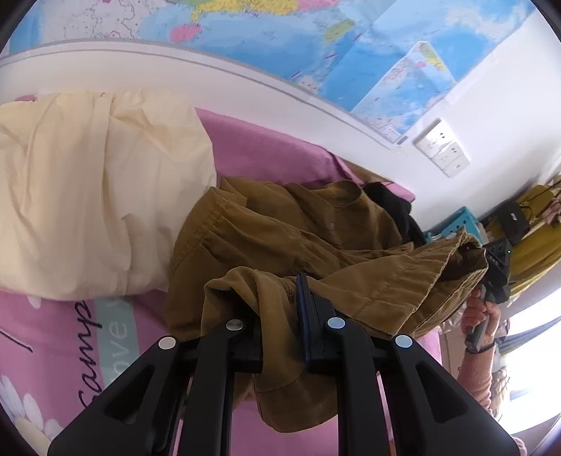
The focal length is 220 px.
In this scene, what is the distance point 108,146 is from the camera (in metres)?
0.15

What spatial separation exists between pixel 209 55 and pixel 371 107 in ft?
0.86

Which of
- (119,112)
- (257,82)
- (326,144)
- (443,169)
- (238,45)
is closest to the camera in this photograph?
(119,112)

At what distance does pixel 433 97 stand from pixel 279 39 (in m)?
0.28

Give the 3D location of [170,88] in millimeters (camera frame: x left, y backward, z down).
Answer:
(157, -241, -199)

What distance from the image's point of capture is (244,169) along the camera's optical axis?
0.37 meters

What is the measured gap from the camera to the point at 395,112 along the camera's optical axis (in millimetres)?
314

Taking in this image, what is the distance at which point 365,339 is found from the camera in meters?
0.07

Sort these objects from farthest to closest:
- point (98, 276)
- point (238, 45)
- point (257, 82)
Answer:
point (257, 82)
point (238, 45)
point (98, 276)

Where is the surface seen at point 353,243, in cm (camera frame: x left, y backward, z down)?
(-12.9, -37.3, 2.7)

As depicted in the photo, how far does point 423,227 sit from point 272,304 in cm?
94.5

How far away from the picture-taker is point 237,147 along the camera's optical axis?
1.103 ft

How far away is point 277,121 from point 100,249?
30.3 centimetres

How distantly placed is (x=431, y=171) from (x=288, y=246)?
0.50 meters

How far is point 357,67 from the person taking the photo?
0.24m

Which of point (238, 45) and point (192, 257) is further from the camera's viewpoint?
point (238, 45)

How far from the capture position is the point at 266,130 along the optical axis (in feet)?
1.09

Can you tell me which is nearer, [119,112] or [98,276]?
[98,276]

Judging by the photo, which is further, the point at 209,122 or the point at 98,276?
the point at 209,122

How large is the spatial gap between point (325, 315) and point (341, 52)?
31.1 centimetres

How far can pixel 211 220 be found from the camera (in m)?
0.17

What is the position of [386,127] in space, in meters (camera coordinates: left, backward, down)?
(-0.197, -0.348, -0.188)

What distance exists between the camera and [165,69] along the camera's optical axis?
213mm
